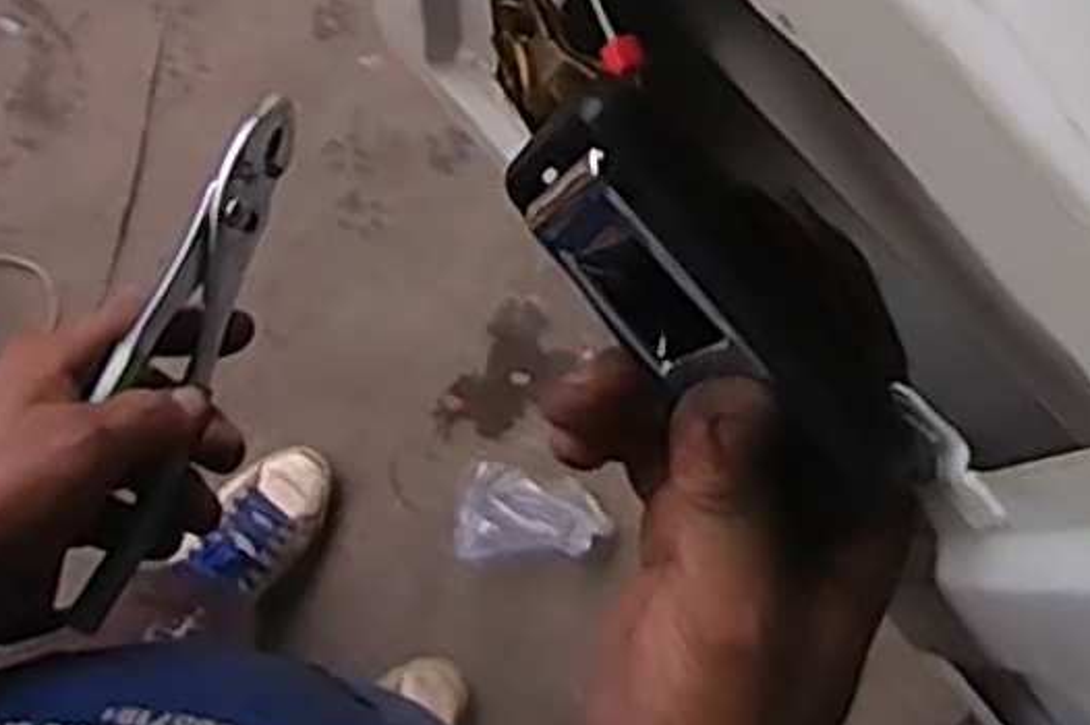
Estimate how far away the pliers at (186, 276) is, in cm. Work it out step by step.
Edges: (268, 97), (88, 634)
Real size across the line of sight ≈ 20.3 cm
Size in the image = sqrt((268 - 88)^2 + (634 - 97)^2) = 566 px
Focal length ≈ 1360 px
Distance = focal length * real size / size in the image = 1360 * 20.3 / 566 = 48.8 cm
